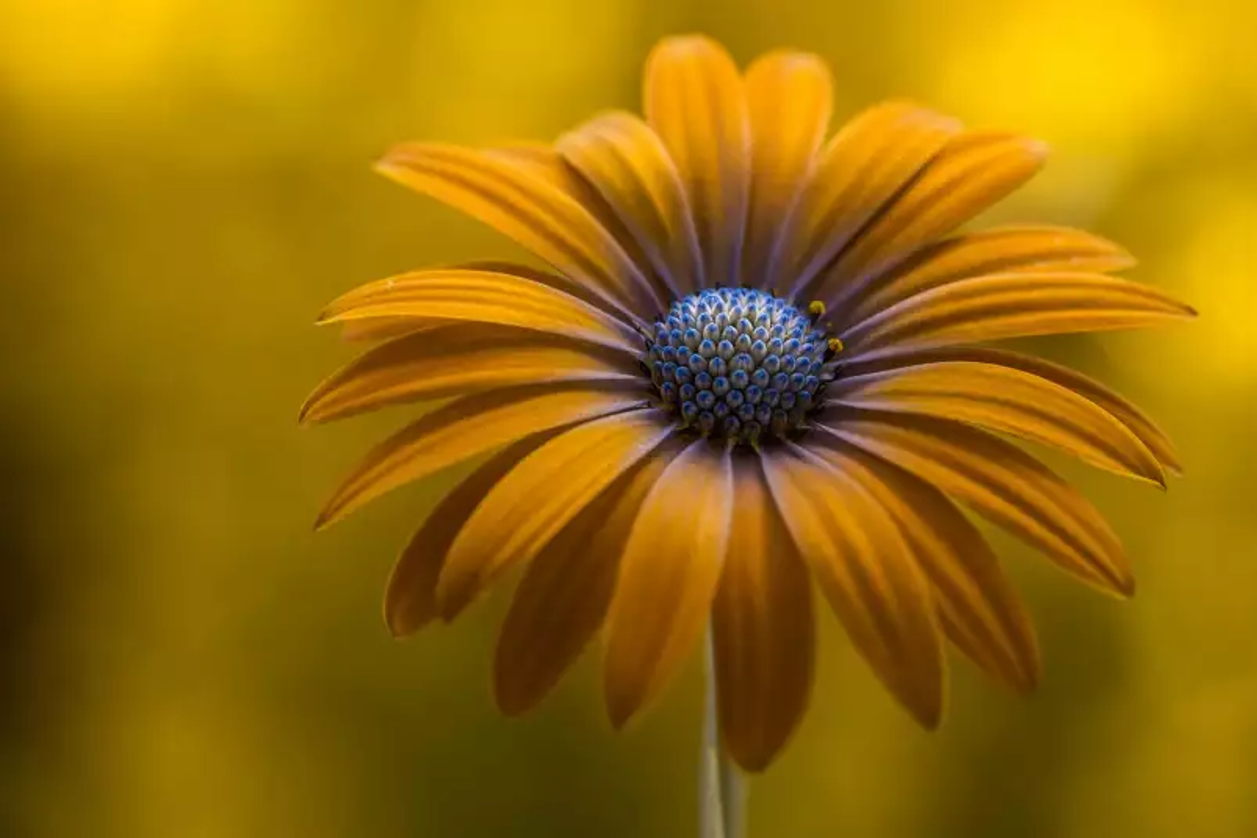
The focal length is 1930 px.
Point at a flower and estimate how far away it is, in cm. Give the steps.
Location: (742, 393)
Endpoints: (310, 400), (1124, 400)
Span in the image = 1124 - 310 = 814 px
Actual span ~ 5.9 cm
Distance from the camera = focal length * actual span / span in the image = 1930 * 5.9 / 814 = 14.0 cm
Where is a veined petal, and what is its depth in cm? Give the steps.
Location: (1012, 310)
Endpoints: (842, 335), (1190, 307)
Span in the image = sqrt((1190 - 842)**2 + (335 - 307)**2) = 349 px
Actual span ~ 2.6 cm
Distance from the camera = focal length * actual span / span in the image = 1930 * 2.6 / 349 = 14.4 cm
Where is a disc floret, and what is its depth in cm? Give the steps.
Location: (739, 362)
Endpoints: (645, 354), (831, 373)
Span in the image = sqrt((831 - 645)**2 + (373 - 354)**2) = 187 px
Actual span ~ 1.4 cm
Distance from the camera = focal length * actual span / span in the image = 1930 * 1.4 / 187 = 14.4 cm
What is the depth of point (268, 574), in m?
0.19
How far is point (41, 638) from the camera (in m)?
0.18
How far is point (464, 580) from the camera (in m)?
0.13
